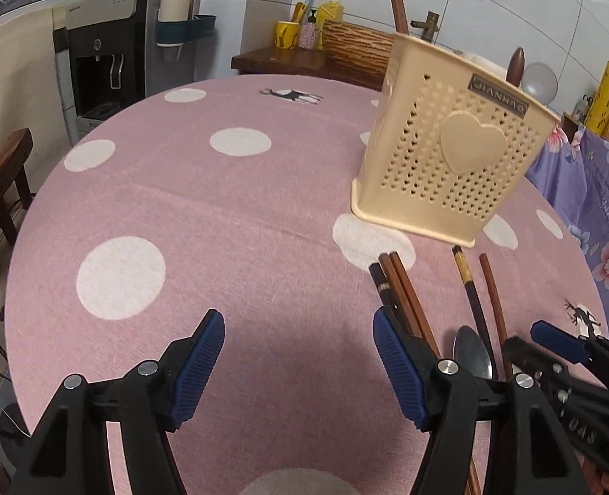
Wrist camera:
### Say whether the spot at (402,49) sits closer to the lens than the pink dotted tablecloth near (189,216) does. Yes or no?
Yes.

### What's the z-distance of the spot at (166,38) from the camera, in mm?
477 mm.

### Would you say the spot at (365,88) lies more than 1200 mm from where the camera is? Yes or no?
No.

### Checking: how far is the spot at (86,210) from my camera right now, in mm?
189 mm.

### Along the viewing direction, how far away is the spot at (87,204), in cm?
19.4 cm.

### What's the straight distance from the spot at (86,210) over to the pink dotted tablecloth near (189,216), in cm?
10.1 cm.

